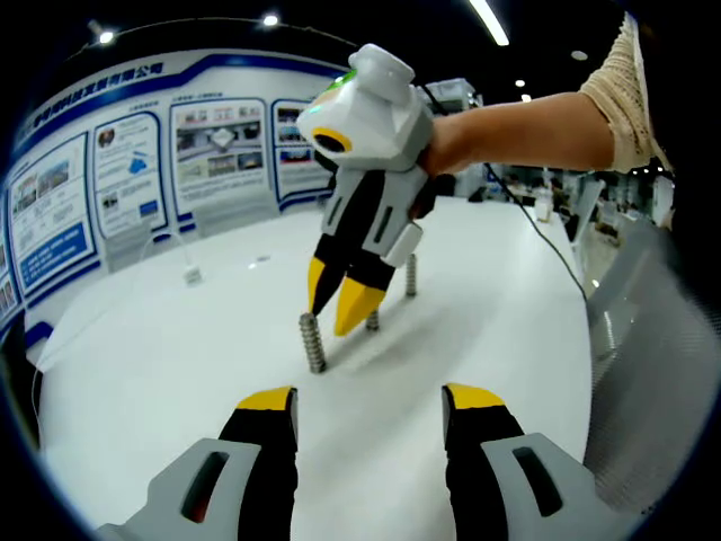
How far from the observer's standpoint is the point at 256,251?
0.567 m

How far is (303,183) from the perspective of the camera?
2369mm

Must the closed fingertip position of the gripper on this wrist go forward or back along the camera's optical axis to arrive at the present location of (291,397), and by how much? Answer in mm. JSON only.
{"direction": "back", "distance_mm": 24}

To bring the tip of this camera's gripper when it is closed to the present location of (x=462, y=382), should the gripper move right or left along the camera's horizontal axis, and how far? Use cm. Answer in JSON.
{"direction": "right", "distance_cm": 8.0}

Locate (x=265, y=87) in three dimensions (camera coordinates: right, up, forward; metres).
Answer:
(-0.979, 1.867, 1.659)

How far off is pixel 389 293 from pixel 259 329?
0.588 ft

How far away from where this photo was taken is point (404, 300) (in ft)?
1.026

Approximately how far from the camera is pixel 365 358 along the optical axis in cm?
21.6

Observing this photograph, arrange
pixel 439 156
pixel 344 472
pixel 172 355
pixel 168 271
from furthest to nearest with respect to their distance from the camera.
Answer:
pixel 168 271
pixel 172 355
pixel 439 156
pixel 344 472

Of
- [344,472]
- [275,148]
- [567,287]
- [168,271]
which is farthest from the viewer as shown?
[275,148]

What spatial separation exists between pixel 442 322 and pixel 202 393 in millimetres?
264

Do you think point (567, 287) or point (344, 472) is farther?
point (567, 287)

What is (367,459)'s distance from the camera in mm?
123

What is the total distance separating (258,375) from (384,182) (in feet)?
0.666

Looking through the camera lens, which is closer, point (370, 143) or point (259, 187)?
point (370, 143)

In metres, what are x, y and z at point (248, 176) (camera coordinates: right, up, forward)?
(-1.083, 0.933, 1.907)

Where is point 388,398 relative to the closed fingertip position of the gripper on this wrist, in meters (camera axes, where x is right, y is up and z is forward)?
(0.015, -0.038, 0.056)

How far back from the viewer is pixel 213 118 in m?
1.449

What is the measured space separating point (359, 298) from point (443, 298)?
0.601ft

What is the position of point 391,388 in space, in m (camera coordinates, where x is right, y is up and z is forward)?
(0.022, -0.092, 0.181)

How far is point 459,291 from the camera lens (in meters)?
0.325

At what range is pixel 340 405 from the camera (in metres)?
0.167

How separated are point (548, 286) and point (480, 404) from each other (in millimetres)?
346

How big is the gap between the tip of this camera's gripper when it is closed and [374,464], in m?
0.063

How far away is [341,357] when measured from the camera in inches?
8.61

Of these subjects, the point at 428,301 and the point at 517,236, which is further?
the point at 517,236

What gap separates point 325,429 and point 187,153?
224.4cm
